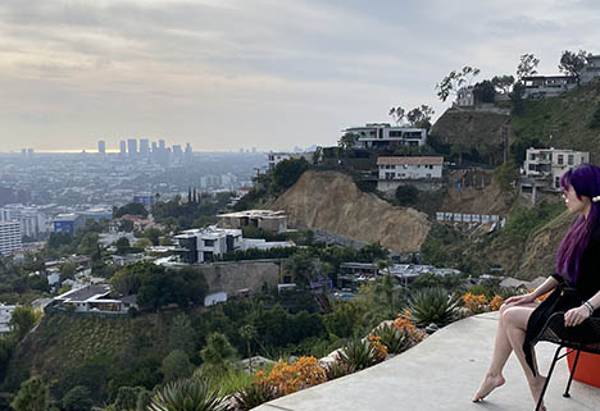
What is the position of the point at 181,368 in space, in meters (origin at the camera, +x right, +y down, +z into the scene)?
(-4.64, 6.37, 21.75)

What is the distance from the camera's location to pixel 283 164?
4612 cm

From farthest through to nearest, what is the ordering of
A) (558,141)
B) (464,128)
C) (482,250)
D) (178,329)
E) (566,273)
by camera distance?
1. (464,128)
2. (558,141)
3. (482,250)
4. (178,329)
5. (566,273)

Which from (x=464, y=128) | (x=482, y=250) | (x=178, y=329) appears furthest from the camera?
(x=464, y=128)

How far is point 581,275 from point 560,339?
0.36 metres

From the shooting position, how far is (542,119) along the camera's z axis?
45.0 metres

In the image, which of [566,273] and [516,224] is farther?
[516,224]

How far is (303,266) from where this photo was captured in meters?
32.4

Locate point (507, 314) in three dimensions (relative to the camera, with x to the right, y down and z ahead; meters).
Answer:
(1.16, 0.61, 3.09)

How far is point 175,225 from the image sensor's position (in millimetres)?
60925

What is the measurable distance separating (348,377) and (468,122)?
4842 cm

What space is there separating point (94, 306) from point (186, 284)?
4.94 metres

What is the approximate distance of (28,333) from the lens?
96.2 feet

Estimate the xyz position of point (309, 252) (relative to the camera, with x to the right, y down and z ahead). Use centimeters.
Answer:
(59, 291, 3385)

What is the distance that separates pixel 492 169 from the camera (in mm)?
42633

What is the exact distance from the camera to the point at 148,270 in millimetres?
30039

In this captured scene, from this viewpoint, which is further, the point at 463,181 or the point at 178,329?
the point at 463,181

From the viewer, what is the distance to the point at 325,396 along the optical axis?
3.52 metres

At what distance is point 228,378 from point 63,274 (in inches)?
1805

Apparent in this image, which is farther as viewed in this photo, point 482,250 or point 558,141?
point 558,141

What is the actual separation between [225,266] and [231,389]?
96.5ft

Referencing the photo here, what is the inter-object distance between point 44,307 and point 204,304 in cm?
950

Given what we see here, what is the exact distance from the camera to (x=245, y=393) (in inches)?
142
